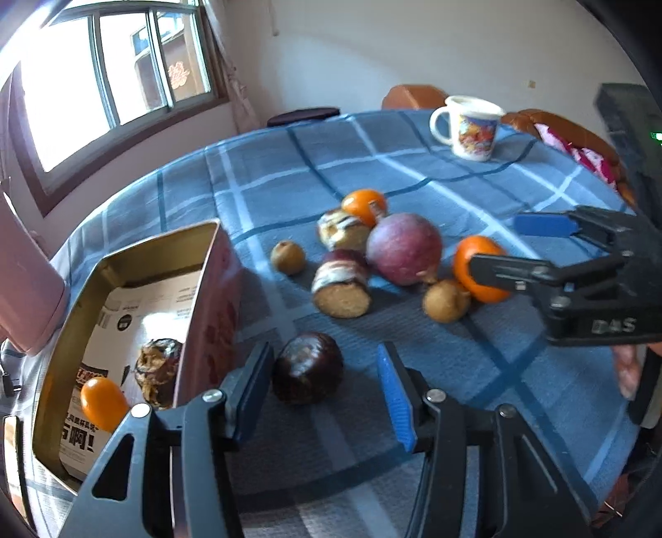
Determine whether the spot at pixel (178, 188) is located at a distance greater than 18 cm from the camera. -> Yes.
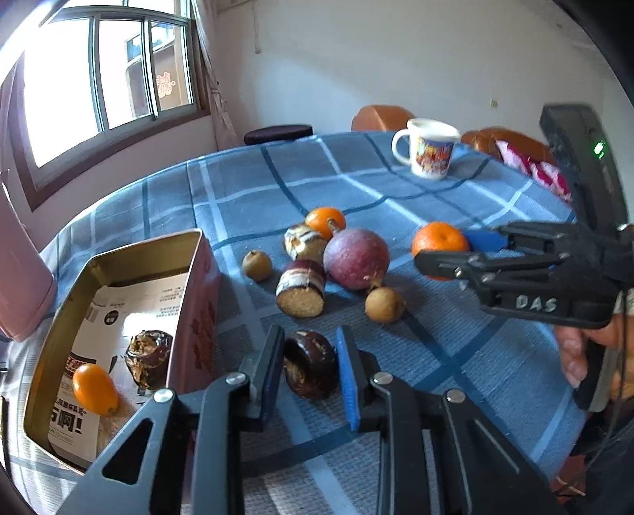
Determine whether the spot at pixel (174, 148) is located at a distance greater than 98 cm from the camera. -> Yes.
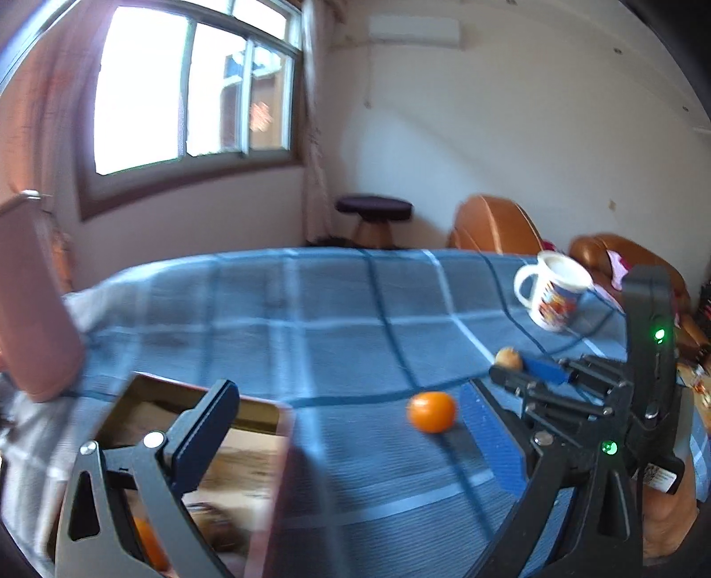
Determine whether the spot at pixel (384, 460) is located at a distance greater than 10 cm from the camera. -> Yes.
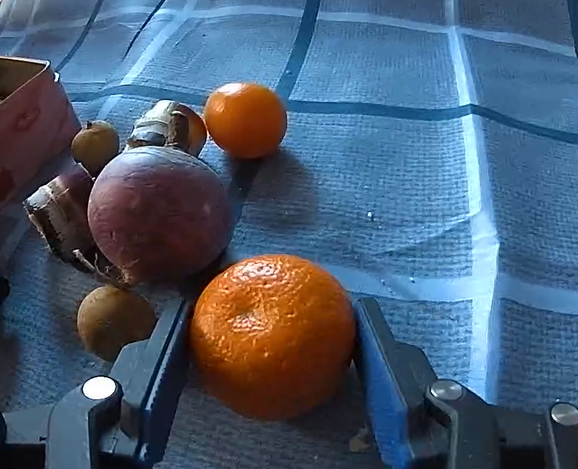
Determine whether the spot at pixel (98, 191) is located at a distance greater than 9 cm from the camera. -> Yes.
